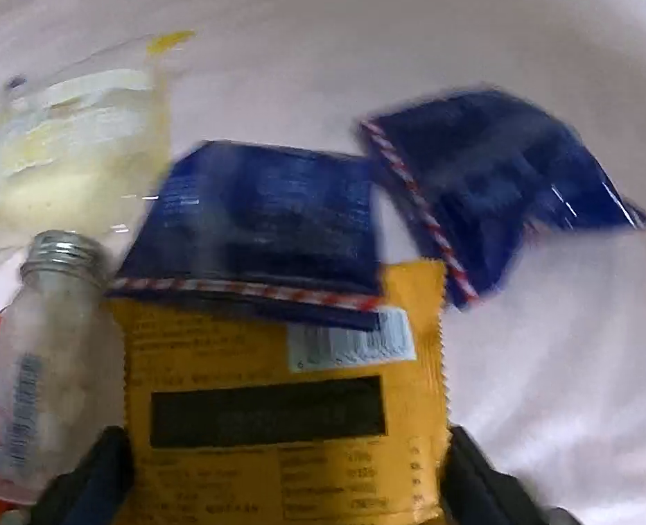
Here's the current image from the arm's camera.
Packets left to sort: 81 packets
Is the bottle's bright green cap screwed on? The bottle's cap is silver, not bright green.
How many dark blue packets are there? Two
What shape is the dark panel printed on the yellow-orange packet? The dark panel is a rectangle.
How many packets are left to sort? 81 packets
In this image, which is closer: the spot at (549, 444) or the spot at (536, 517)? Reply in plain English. That would be the spot at (536, 517).
